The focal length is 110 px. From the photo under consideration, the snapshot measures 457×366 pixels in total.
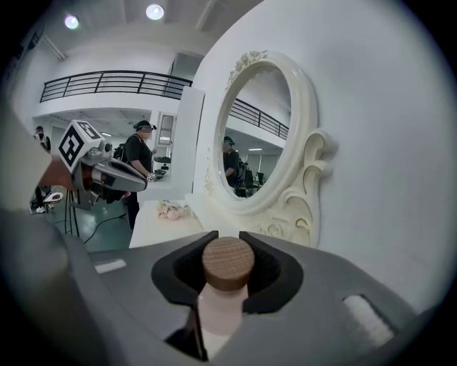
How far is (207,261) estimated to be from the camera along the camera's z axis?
0.073 m

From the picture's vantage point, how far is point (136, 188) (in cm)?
17.6

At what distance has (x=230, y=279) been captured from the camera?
6.4 cm

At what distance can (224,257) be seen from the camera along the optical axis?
77 mm
